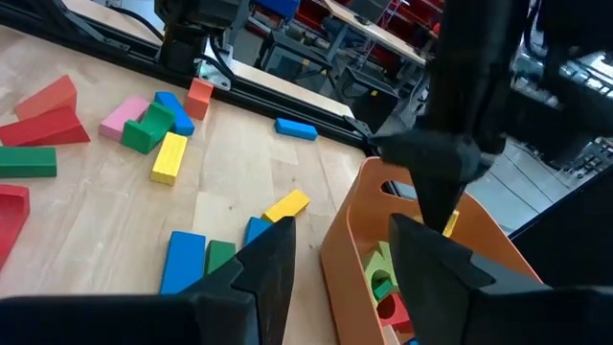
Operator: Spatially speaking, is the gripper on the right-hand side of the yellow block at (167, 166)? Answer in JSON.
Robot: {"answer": true}
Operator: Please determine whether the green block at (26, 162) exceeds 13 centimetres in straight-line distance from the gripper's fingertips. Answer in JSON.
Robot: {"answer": true}
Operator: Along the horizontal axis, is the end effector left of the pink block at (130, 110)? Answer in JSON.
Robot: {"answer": false}
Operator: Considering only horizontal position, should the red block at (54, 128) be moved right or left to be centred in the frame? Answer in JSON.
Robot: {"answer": "right"}
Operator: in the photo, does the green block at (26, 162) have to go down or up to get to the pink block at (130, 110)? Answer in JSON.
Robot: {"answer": "up"}
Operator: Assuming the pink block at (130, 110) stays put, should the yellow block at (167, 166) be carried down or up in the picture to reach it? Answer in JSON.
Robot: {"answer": "up"}
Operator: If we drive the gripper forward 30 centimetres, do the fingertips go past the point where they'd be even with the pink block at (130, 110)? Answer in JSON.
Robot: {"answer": true}
